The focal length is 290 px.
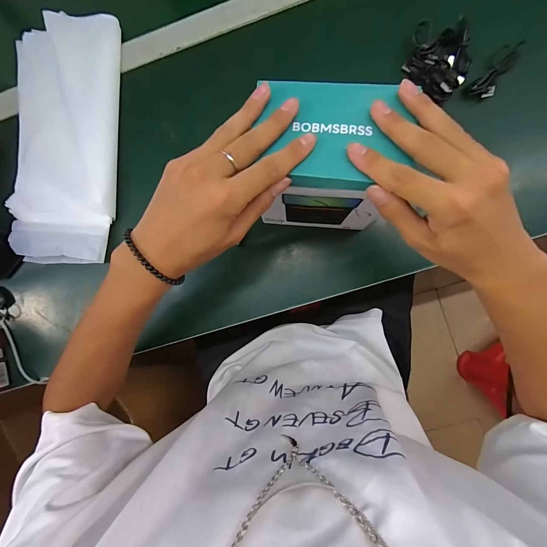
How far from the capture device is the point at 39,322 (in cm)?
39.8

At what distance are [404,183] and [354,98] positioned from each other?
0.087 m

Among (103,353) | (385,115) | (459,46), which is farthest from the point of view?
(459,46)

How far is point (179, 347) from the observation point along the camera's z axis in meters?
0.527

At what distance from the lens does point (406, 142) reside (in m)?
0.232

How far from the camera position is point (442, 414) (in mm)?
1031

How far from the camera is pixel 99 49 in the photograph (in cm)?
40.7

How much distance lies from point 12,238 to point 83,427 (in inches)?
10.90

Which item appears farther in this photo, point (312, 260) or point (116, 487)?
point (312, 260)

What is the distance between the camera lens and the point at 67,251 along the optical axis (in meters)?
0.381

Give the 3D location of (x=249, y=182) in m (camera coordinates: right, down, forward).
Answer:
(-0.018, -0.067, 0.218)

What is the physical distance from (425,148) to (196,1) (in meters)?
0.531

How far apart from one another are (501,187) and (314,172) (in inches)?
5.13

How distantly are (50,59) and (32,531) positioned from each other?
0.546 metres

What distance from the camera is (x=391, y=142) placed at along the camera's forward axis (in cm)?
23.9

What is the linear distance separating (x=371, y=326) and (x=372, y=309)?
3.2cm

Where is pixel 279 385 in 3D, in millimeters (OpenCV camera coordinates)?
(9, 176, 437)

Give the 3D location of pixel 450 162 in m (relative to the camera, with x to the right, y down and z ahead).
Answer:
(0.129, -0.080, 0.221)

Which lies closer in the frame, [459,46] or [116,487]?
[116,487]

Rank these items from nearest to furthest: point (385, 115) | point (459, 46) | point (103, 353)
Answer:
1. point (385, 115)
2. point (103, 353)
3. point (459, 46)

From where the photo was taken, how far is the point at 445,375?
105.2 centimetres

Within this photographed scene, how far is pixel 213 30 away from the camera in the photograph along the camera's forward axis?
0.415 metres

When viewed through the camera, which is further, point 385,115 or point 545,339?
point 545,339
